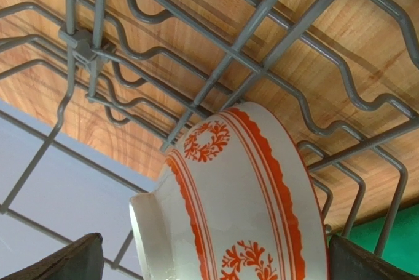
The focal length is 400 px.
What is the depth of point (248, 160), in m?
0.15
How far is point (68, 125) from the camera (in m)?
0.35
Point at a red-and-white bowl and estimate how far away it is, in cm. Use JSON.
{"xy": [239, 233], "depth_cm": 14.2}
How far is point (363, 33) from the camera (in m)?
0.13
